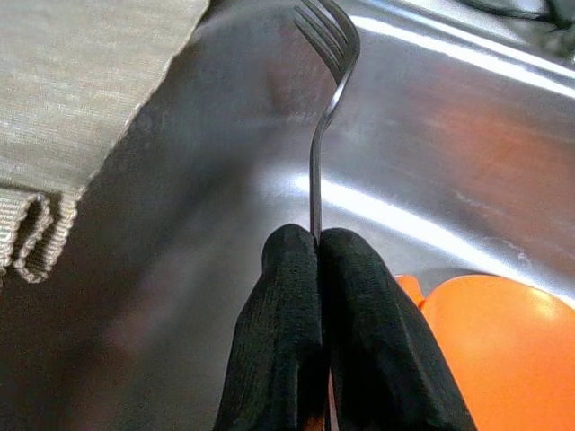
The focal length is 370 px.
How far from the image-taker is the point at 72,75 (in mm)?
141

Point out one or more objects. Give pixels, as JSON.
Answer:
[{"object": "metal fork", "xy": [325, 54]}]

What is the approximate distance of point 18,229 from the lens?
0.099m

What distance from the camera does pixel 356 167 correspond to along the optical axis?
33.1 cm

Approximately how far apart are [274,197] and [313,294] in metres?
0.279

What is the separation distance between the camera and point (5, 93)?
130 mm

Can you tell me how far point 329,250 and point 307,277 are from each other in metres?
0.014

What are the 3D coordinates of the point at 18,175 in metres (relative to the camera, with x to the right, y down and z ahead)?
(-0.080, -0.010, 0.107)

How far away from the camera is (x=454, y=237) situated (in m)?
0.340

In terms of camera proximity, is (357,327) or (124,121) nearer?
(357,327)

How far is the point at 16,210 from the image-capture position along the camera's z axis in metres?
0.098

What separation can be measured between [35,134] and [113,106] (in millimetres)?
30

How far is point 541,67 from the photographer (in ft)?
0.805

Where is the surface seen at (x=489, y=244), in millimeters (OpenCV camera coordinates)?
(191, 33, 334)

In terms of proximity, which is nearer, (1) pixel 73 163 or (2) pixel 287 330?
(2) pixel 287 330

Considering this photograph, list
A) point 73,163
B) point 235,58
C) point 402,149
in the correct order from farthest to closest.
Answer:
point 402,149 > point 235,58 > point 73,163

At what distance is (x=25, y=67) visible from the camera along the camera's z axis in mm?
141

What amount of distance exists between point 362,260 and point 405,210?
286mm
